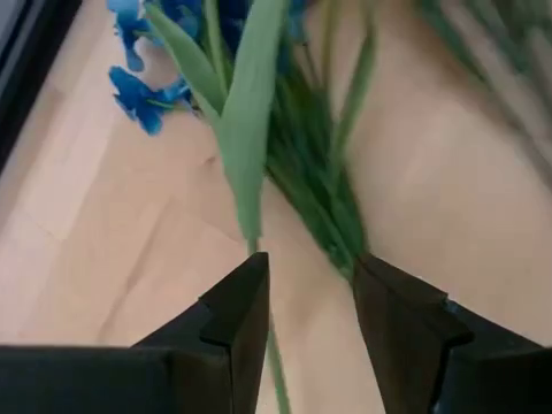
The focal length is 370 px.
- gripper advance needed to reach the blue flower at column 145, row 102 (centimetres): 10
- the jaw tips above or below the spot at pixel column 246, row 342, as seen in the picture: above
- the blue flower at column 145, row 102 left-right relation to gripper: left
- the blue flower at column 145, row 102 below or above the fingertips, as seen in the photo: above
